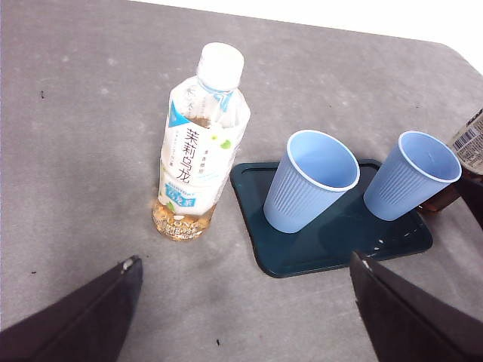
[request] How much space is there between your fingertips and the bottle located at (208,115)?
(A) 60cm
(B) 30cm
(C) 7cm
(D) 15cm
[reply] D
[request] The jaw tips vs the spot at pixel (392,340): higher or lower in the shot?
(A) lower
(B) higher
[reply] B
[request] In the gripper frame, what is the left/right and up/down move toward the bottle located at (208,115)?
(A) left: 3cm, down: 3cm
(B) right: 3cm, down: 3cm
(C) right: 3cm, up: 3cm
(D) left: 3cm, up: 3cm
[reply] D
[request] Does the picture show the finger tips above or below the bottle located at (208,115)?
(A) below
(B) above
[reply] A
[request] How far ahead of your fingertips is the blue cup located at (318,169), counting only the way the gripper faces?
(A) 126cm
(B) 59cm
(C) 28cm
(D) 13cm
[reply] C
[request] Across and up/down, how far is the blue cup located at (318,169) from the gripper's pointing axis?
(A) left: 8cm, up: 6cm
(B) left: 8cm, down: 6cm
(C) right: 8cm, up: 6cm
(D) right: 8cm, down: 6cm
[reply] D
